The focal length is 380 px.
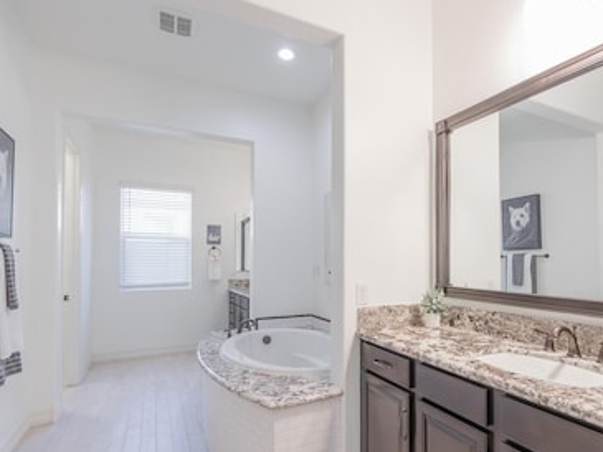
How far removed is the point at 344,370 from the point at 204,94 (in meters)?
2.89

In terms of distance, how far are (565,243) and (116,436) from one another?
312cm

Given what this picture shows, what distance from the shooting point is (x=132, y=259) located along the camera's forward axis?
5.25m

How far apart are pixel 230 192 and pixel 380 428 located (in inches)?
173

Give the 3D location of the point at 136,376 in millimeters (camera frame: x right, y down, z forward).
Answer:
(-1741, 1656, 4227)

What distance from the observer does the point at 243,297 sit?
4635 millimetres

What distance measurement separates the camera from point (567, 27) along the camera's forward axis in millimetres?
1570

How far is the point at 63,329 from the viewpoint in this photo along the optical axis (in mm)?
3799

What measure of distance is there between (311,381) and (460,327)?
0.90 meters

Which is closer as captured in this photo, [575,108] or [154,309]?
[575,108]

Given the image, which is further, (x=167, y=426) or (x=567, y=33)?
(x=167, y=426)

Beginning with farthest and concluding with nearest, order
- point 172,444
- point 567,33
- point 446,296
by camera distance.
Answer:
1. point 172,444
2. point 446,296
3. point 567,33

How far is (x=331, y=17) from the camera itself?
212 cm

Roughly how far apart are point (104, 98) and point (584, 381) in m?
3.77

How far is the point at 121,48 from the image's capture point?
3.28 metres

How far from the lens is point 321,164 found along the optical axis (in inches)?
157

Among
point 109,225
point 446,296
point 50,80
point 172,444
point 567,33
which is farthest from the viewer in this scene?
point 109,225

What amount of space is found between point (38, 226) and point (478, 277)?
3.19 m

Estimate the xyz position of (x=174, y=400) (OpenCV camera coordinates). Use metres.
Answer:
(-1.13, 1.60, 3.51)

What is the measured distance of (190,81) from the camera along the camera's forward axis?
375 cm

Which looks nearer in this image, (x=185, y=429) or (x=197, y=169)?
(x=185, y=429)

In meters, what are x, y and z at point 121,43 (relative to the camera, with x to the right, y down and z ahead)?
(-1.33, -1.36, 3.21)

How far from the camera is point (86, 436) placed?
2.81 m
